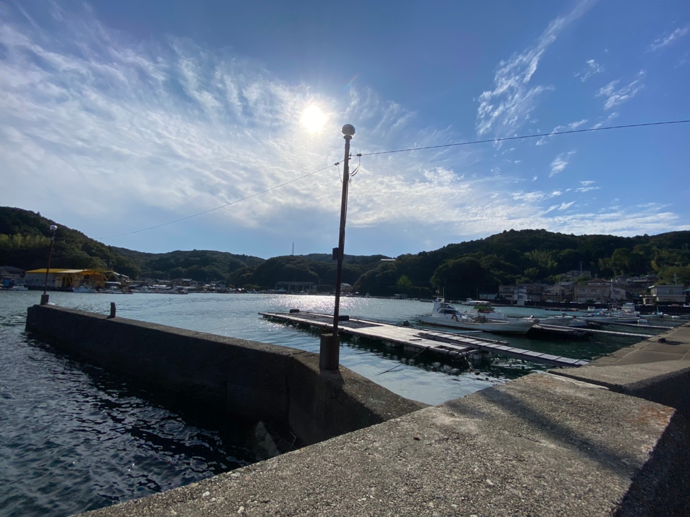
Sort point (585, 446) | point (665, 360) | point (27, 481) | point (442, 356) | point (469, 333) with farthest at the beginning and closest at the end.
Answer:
point (469, 333)
point (442, 356)
point (665, 360)
point (27, 481)
point (585, 446)

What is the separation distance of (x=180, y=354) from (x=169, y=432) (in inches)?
116

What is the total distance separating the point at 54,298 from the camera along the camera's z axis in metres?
49.1

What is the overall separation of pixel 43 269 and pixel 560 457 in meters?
107

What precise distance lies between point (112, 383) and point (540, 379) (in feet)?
35.6

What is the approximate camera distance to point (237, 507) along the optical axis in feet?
6.19

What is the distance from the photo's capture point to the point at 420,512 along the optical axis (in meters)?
1.82

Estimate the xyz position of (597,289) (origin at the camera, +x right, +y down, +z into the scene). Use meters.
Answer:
(60.80, 7.59, 78.00)

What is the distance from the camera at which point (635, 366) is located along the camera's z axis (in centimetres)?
636

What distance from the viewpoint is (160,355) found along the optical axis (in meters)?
9.61

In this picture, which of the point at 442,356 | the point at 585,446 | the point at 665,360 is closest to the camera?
the point at 585,446

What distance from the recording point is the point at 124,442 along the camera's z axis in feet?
19.5

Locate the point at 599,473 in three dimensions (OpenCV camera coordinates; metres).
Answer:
(1.76, 1.49, 2.24)

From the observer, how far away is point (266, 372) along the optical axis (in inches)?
283

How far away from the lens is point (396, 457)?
2.46 metres

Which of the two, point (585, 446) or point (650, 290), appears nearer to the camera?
point (585, 446)

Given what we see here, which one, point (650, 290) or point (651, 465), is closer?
point (651, 465)

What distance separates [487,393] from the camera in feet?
13.5

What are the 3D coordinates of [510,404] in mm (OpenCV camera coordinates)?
(1896, 1667, 3699)

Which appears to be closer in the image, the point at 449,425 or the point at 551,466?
the point at 551,466

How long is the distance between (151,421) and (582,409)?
25.6 ft

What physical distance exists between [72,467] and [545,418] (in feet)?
22.1

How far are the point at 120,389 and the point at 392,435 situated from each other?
9.08m
